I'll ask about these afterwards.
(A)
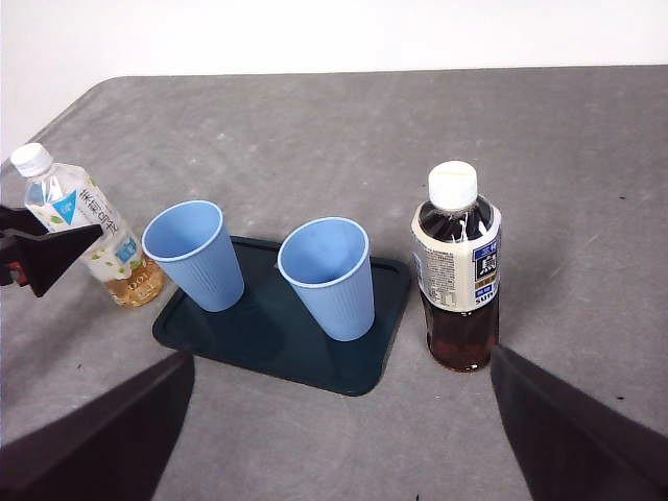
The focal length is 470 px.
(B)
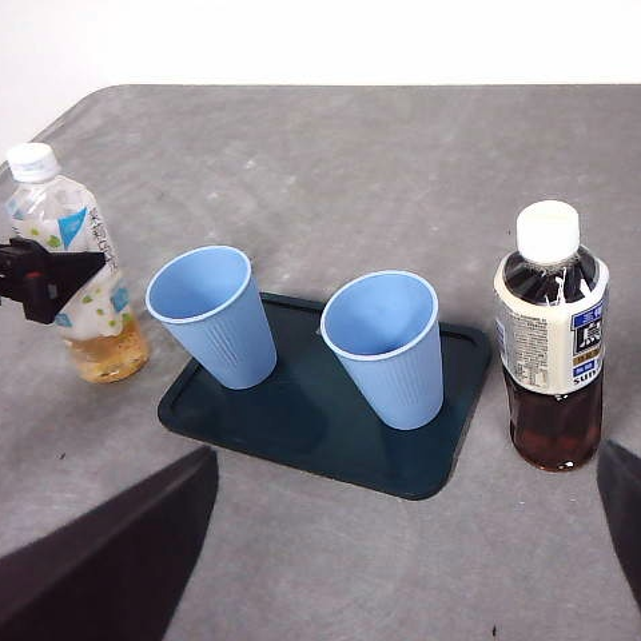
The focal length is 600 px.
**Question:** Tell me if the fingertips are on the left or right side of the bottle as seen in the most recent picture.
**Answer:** Right

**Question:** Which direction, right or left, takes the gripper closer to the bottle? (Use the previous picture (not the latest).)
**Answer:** Left

